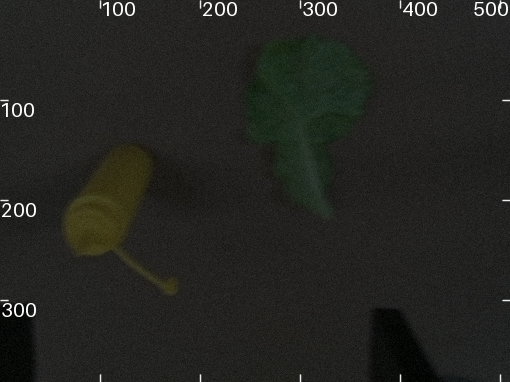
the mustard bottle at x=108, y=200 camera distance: 43 cm
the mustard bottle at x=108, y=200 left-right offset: left by 9 cm
